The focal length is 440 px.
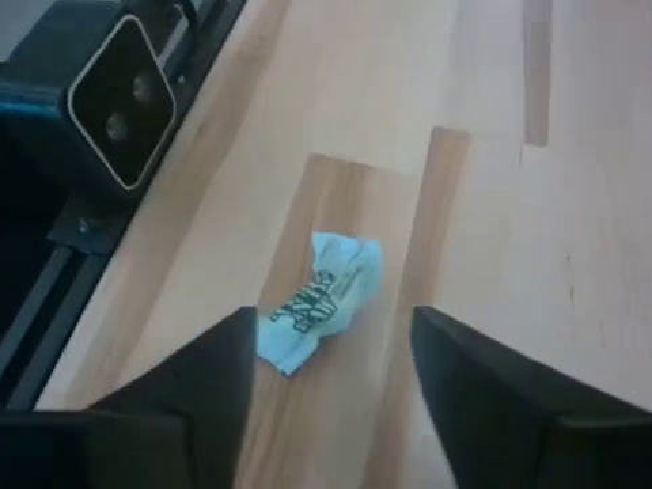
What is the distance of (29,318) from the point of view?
0.453 feet

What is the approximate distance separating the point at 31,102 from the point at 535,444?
5.38 inches

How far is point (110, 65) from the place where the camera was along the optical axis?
127mm

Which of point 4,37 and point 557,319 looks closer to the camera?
point 557,319

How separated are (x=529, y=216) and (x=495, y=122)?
1.73 inches

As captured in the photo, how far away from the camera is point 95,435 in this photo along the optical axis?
3.5 cm

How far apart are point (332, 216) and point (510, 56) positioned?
0.375ft

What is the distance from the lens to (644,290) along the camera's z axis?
149 mm

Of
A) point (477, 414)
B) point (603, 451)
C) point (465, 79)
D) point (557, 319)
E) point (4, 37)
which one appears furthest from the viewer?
point (4, 37)

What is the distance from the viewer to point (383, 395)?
0.431 feet

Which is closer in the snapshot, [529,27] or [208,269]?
[208,269]

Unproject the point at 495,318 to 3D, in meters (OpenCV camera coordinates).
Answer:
(0.053, 0.023, 0.144)

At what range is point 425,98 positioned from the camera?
0.187 metres

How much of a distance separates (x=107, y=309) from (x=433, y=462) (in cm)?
11.1

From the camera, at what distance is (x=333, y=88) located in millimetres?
189

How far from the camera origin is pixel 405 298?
14.6 centimetres

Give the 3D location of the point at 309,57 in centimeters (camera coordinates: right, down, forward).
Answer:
(-0.8, -8.4, 19.8)
